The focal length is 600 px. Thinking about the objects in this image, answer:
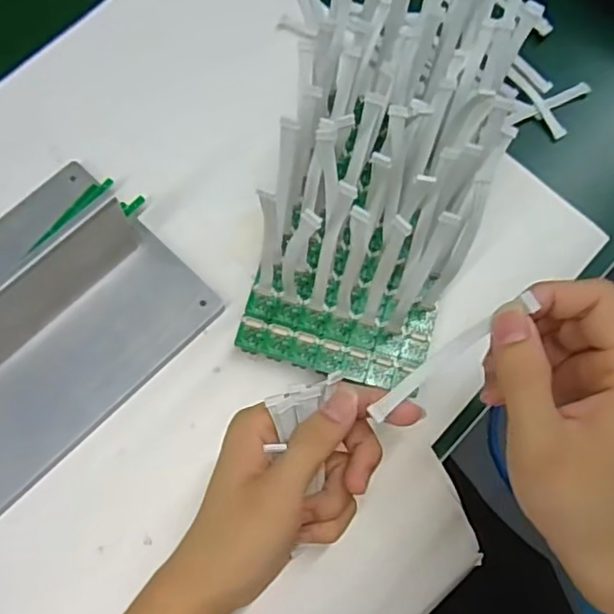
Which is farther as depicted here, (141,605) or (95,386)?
(95,386)

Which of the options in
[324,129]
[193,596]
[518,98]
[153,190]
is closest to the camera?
[193,596]

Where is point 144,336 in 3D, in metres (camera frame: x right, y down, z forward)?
(-0.099, 0.020, 0.356)

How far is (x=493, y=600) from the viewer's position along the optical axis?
0.60 metres

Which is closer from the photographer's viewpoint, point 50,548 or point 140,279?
point 50,548

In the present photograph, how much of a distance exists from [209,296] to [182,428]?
83mm

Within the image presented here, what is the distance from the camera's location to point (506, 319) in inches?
10.71

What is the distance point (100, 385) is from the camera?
1.134ft

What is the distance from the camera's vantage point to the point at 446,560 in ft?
1.15

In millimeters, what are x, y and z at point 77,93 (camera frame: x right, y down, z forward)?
(-155, -139, 420)

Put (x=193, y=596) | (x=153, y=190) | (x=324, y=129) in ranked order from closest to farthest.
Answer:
(x=193, y=596)
(x=324, y=129)
(x=153, y=190)

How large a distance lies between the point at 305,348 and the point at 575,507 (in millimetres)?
165

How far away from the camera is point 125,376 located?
0.35 m

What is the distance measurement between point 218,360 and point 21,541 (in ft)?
0.51

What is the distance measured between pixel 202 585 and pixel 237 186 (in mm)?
256

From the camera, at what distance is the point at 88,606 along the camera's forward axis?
0.31 meters

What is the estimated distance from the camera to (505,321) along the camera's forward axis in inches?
10.69

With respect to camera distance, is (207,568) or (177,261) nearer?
(207,568)

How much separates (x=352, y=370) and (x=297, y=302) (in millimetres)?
53

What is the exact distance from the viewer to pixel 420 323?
0.36 meters

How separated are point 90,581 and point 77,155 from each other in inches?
10.67

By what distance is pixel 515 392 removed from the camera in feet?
0.85

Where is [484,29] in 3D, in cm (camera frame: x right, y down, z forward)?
(9.8, -15.1, 36.7)
